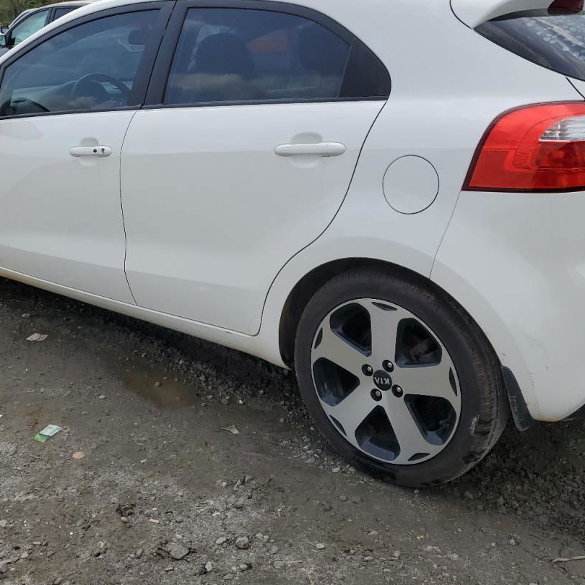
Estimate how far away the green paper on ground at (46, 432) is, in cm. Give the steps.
Endpoints: (35, 440), (58, 425)
Physical span ~ 10.7 cm
Span in pixels = sqrt((58 - 35)**2 + (440 - 425)**2) = 27 px
Focal length ~ 720 px
Depth = focal length * physical span / span in pixels = 720 * 10.7 / 27 = 285.3 cm
